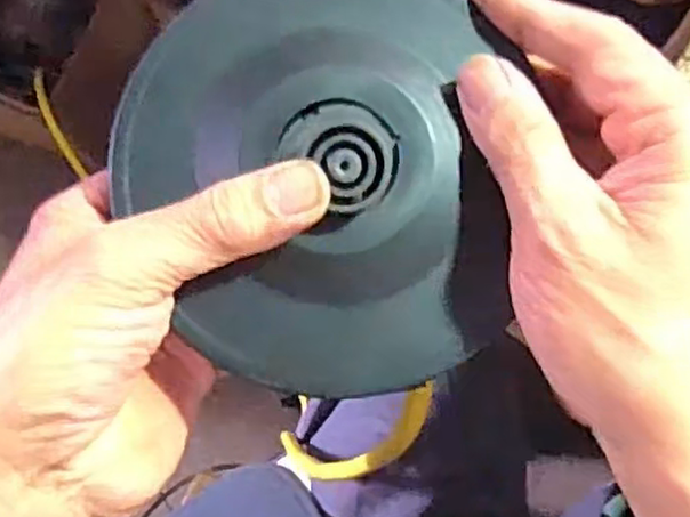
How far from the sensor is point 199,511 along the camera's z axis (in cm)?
50.7

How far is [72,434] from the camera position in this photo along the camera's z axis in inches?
8.68

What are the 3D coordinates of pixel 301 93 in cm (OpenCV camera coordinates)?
(-1.4, -5.3, 24.4)

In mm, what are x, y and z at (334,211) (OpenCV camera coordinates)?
(-3, -15, 238)

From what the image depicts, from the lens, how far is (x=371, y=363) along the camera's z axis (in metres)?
0.240

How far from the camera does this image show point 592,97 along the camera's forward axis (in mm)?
235

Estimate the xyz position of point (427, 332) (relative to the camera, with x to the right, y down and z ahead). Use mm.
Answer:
(25, 21, 243)

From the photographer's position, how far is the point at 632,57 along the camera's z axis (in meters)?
0.226

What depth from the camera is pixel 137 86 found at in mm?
248

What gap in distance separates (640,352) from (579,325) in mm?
16

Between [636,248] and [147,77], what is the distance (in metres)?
0.155

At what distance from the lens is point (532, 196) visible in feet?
0.735

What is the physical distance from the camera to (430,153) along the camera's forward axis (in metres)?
0.245

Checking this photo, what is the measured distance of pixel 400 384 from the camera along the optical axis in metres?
0.241

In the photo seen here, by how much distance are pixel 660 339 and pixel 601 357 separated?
1.6cm
